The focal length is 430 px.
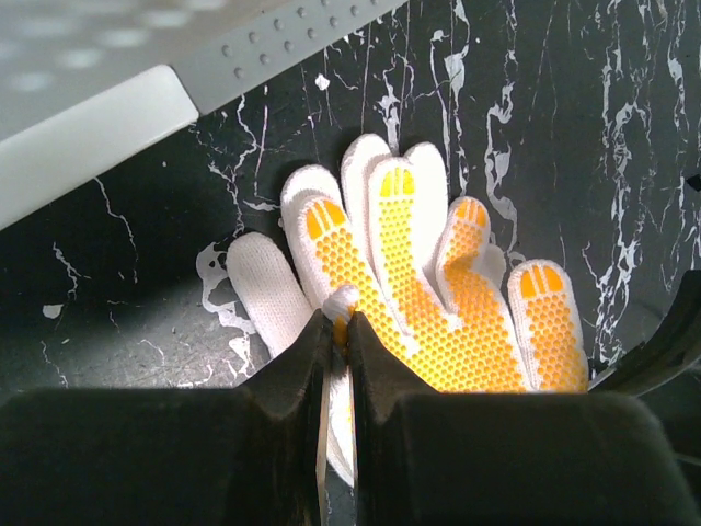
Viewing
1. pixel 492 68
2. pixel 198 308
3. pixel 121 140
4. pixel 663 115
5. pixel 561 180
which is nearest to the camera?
pixel 121 140

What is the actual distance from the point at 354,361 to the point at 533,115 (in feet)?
0.746

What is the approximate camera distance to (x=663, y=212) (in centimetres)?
37.1

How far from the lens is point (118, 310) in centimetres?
15.8

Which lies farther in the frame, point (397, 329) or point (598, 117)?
point (598, 117)

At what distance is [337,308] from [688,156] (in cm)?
40.7

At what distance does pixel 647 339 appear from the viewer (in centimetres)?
40.2

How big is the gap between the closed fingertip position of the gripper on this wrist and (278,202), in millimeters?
63

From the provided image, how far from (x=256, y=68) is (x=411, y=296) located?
0.439ft

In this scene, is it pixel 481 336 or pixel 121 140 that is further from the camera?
pixel 481 336

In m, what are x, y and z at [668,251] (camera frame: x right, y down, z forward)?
(0.302, -0.014, 0.392)

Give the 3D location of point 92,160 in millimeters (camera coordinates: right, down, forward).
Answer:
(-43, -18, 74)

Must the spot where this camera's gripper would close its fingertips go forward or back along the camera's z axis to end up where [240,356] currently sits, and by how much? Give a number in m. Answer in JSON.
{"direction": "forward", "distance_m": 0.038}

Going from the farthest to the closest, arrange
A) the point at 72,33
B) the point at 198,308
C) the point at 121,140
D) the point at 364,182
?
the point at 364,182 → the point at 198,308 → the point at 72,33 → the point at 121,140

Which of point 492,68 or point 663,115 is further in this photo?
point 663,115

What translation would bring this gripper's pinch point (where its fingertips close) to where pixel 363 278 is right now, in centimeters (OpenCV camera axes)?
(0.9, -1.4, 3.0)

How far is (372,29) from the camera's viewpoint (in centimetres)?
19.2

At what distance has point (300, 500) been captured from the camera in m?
0.066

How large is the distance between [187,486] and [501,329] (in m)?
0.192

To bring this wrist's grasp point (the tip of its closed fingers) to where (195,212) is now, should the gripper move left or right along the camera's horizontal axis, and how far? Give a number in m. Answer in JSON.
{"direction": "left", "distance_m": 0.056}

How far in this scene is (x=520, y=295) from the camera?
20.1 cm

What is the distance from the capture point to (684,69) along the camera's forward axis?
0.347 m

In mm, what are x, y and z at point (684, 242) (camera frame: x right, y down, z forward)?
(327, -23, 406)

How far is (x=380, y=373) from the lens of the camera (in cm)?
8.9

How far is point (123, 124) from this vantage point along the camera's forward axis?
0.248 ft

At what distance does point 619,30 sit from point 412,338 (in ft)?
0.884
